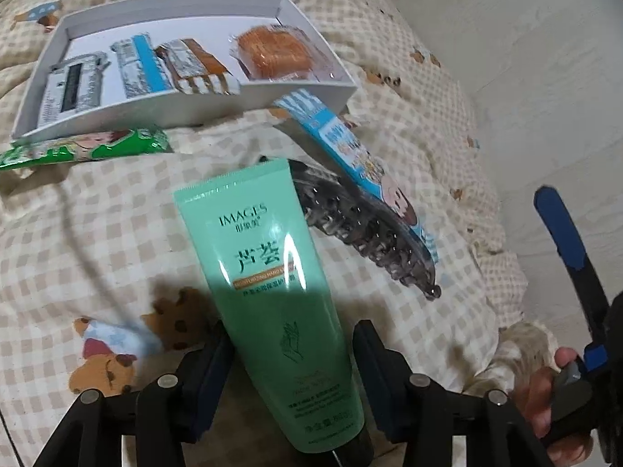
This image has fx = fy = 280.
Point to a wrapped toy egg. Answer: Can't see any wrapped toy egg
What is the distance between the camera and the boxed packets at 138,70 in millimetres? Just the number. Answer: 162
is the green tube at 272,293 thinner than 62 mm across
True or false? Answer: True
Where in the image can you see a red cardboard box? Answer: Not in this picture
